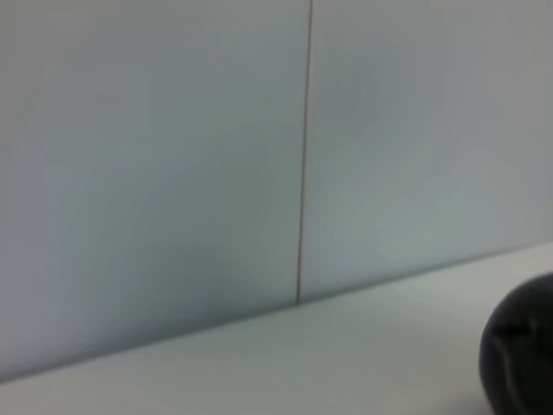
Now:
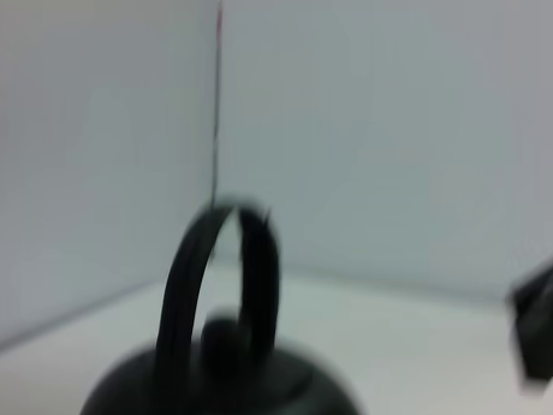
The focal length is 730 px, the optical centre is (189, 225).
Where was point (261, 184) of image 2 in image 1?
out of view
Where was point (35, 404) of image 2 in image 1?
[413, 328]
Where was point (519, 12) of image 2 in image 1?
out of view
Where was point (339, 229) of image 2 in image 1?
out of view
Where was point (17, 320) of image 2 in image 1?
[381, 266]
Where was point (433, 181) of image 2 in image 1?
out of view
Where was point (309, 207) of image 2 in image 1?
out of view
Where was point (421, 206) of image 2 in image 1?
out of view
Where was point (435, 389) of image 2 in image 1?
out of view
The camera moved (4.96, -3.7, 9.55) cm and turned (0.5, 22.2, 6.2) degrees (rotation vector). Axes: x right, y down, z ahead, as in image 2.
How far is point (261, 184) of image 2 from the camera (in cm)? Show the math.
Match in image 1: out of view, so can't triangulate
Estimated depth ≈ 80.5 cm
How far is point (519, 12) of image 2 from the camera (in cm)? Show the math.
Match in image 1: out of view, so can't triangulate
Estimated depth ≈ 63.6 cm
